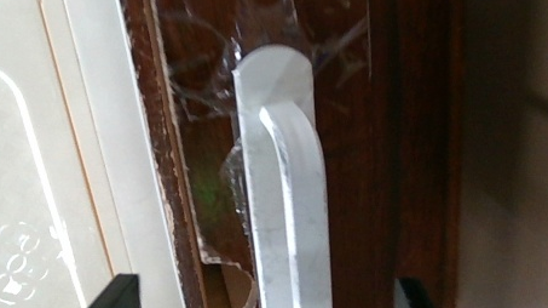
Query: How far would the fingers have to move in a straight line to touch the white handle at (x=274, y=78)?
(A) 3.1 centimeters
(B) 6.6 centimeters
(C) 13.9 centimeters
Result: B
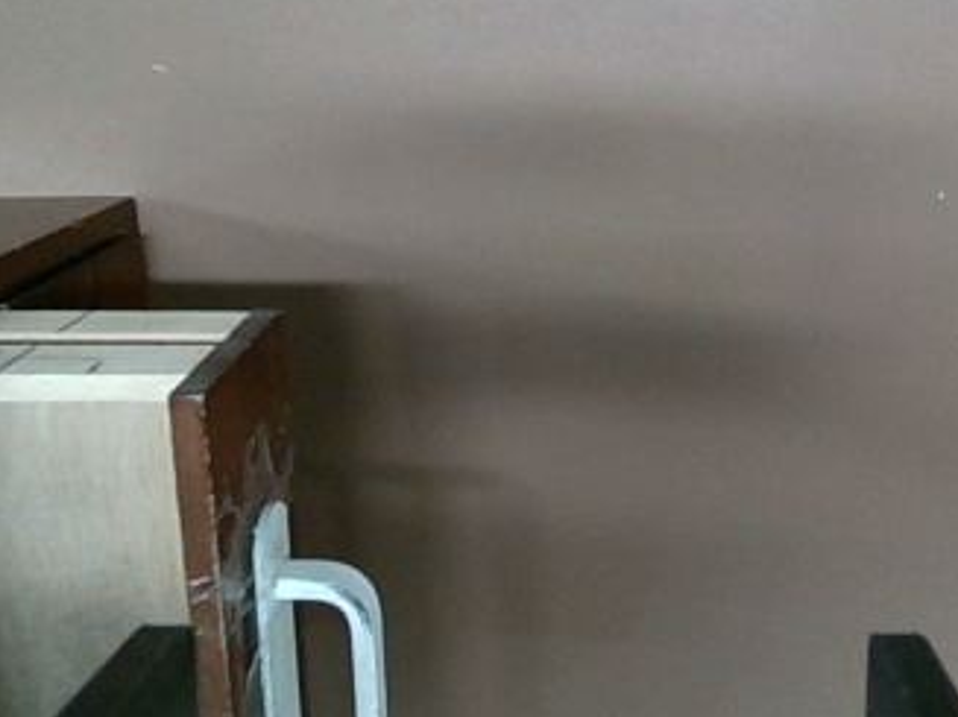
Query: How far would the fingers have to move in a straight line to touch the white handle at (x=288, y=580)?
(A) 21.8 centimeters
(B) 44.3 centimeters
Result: A
